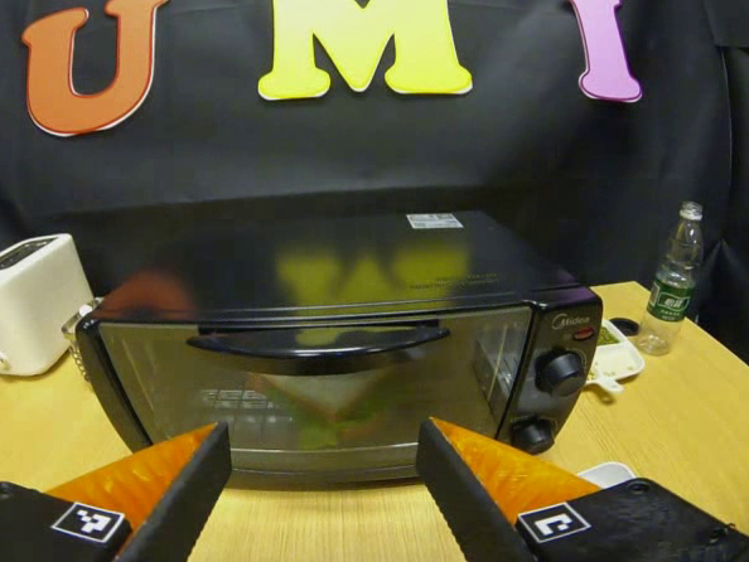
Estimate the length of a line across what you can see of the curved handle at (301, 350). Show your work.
Actual size ≈ 10.7 cm
Edges: (216, 355), (428, 345)
Size in the image = √((428 - 216)² + (355 - 345)²) = 212 px
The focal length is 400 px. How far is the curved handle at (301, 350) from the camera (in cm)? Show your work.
Distance from the camera = focal length × actual size / size in the image = 400 × 10.7 / 212 = 20.2 cm
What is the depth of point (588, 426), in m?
0.296
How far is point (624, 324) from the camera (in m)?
0.440
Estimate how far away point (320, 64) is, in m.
0.530
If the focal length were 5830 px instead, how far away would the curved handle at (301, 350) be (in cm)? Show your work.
Distance from the camera = focal length × actual size / size in the image = 5830 × 10.7 / 212 = 294.2 cm
